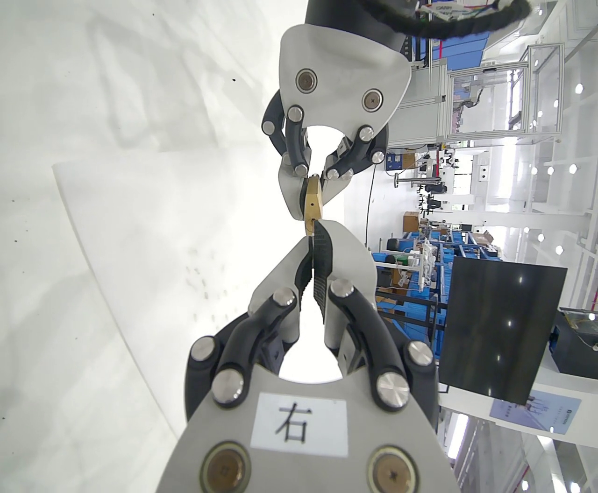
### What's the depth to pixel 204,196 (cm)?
22.4

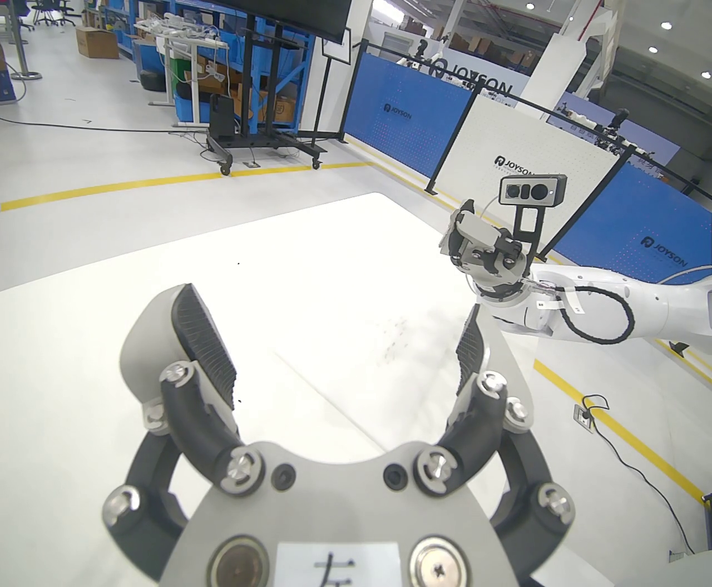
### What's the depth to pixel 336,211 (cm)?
67.4

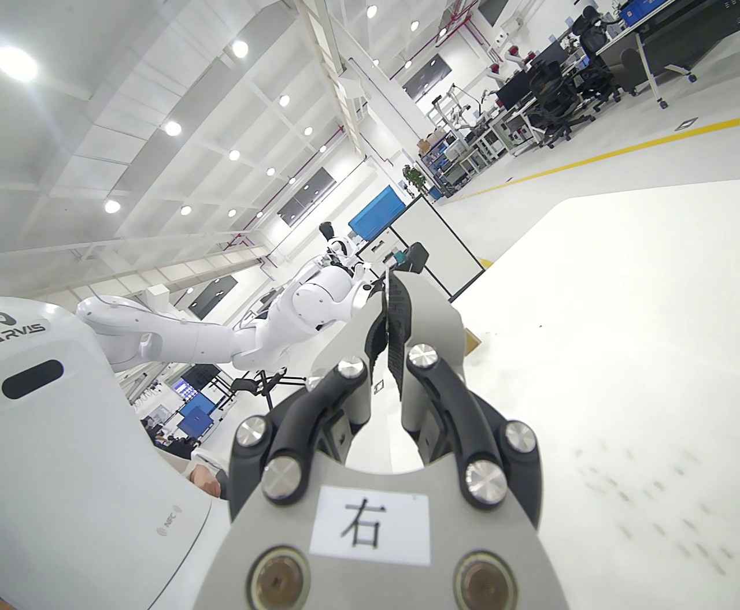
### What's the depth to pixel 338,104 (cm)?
575.3

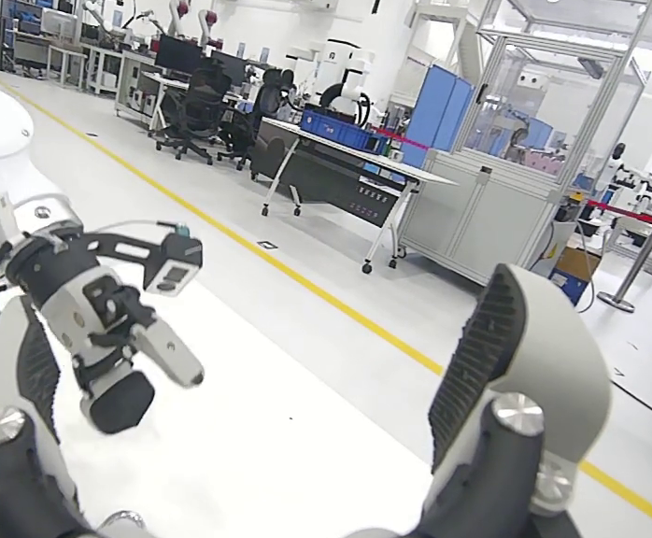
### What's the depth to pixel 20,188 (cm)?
27.8

